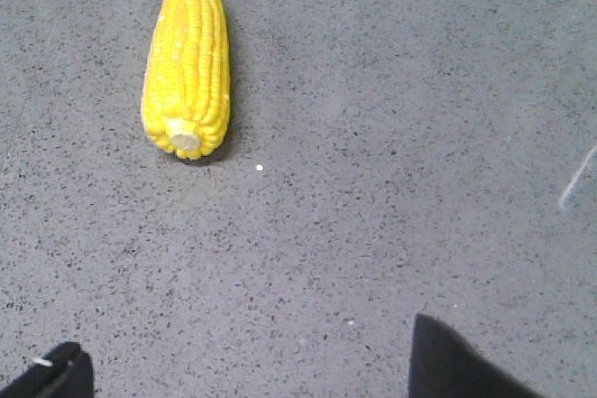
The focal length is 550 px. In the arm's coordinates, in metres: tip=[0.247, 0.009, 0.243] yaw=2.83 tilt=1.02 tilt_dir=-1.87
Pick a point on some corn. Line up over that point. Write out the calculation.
Corn: at (186, 85)
Spot straight below the gripper: below the image
Offset right in the image ≈ -0.037 m
Offset up in the image ≈ 0.207 m
Image right, in the arm's axes = (cos(yaw), sin(yaw)) = (cos(2.83), sin(2.83)) = (-0.952, 0.307)
Image up, in the arm's axes = (-sin(yaw), cos(yaw)) = (-0.307, -0.952)
Move = offset right × image right + offset up × image up = -0.037 × (-0.952, 0.307) + 0.207 × (-0.307, -0.952) = (-0.028, -0.208) m
Goal = tip + move = (0.247, 0.009) + (-0.028, -0.208) = (0.219, -0.199) m
Distance to move = √((-0.028)² + (-0.208)²) = 0.210 m
Already lined up (within 0.02 m)? 0.210 ≥ 0.02, so no
